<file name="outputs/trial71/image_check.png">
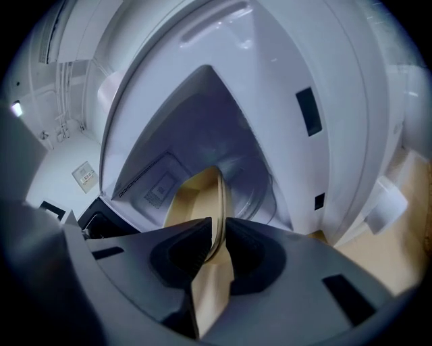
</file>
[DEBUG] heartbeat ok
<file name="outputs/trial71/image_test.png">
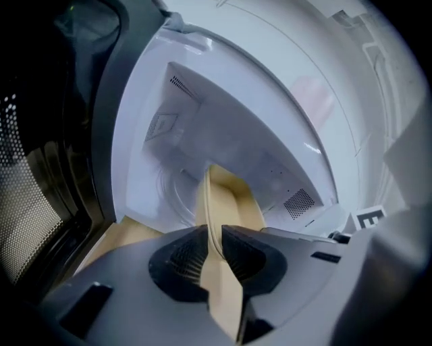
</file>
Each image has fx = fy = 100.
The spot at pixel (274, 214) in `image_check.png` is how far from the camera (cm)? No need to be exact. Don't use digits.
Fourteen centimetres.
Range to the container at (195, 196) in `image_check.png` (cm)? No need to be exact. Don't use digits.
Twenty-one centimetres.
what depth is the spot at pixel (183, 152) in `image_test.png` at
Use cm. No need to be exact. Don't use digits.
Thirty-five centimetres.
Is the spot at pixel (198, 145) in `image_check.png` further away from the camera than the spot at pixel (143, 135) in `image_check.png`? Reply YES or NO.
YES.
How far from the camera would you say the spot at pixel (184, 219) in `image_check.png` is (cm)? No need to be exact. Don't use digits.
Eighteen centimetres.
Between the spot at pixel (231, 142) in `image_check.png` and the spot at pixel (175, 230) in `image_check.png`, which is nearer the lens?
The spot at pixel (175, 230) in `image_check.png`.
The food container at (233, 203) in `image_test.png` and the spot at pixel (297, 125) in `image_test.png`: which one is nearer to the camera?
The spot at pixel (297, 125) in `image_test.png`.
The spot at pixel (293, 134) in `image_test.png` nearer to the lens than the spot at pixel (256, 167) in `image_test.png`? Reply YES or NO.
YES.
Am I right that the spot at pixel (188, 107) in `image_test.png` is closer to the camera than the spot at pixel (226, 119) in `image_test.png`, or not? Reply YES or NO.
YES.
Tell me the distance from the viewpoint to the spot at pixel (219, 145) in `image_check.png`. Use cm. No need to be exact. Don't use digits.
Thirty-five centimetres.
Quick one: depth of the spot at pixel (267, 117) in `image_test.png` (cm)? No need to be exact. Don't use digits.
Seven centimetres.
